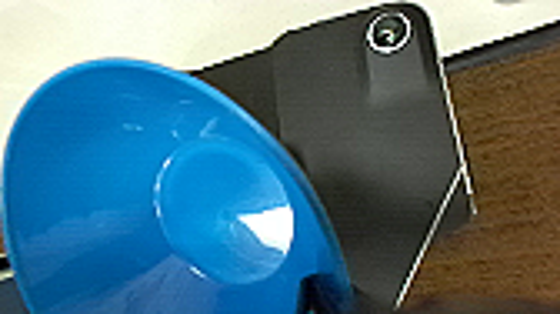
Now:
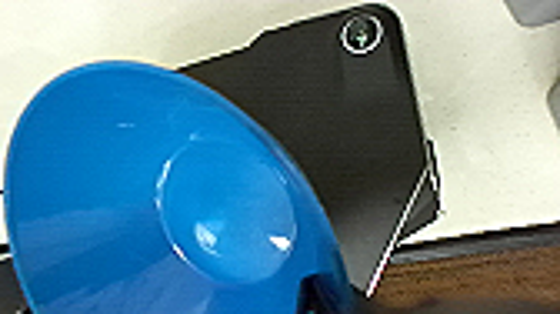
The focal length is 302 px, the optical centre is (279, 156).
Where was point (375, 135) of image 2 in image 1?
[403, 136]
